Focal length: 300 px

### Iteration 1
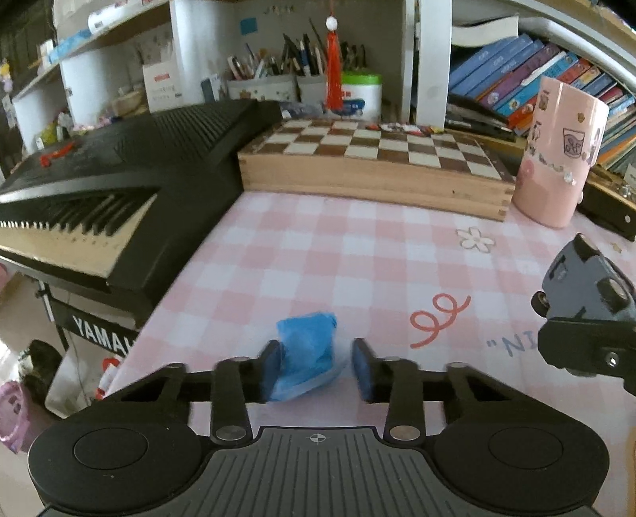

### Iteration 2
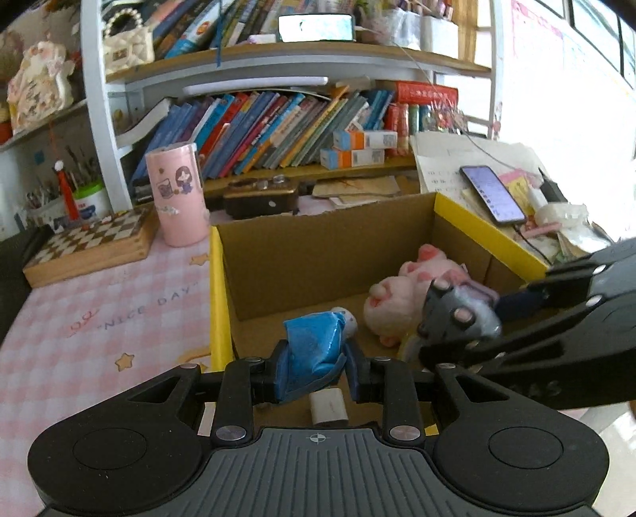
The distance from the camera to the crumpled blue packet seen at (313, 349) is 139 millimetres.
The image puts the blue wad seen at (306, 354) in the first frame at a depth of 138 millimetres.
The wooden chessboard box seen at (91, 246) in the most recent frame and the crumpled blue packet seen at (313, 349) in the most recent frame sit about 465 millimetres from each other.
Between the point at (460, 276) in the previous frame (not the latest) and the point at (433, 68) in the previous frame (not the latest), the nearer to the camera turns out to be the point at (460, 276) in the previous frame (not the latest).
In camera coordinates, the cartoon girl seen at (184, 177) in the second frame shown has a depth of 407 millimetres.
